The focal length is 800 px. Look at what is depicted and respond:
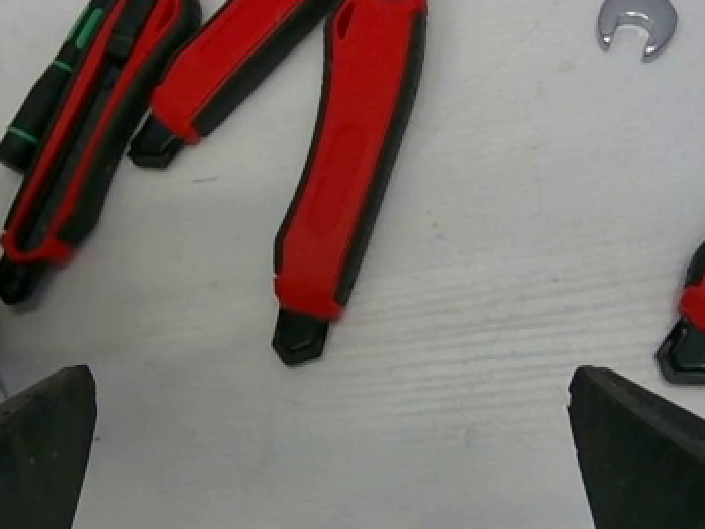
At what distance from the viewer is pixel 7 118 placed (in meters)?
0.345

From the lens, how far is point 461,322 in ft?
0.949

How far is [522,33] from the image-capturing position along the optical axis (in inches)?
12.41

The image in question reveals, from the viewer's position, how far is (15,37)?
356 millimetres

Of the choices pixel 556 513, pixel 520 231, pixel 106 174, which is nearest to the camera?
pixel 556 513

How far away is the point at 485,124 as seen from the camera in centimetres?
30.8

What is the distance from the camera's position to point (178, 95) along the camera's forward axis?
316mm

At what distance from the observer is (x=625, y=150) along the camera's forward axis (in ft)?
0.970

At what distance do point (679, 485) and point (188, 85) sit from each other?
10.18 inches

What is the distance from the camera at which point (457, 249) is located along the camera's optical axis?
0.297 meters

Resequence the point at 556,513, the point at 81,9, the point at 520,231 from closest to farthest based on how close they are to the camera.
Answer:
the point at 556,513
the point at 520,231
the point at 81,9

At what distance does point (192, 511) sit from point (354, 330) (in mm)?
89

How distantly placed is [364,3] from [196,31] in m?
0.070

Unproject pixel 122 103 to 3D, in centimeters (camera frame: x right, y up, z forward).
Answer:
(-9.3, 6.5, 31.9)

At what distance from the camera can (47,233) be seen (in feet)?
1.027

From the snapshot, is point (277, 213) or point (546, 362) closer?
point (546, 362)

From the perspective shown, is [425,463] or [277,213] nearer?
[425,463]

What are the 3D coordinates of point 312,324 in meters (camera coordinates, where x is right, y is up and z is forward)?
(-0.015, -0.022, 0.290)

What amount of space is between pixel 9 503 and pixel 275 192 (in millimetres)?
214

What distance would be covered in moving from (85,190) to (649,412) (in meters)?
0.252

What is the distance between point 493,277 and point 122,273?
14.6 centimetres

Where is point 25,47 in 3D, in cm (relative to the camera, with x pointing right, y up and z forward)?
(-14.7, 9.8, 35.3)
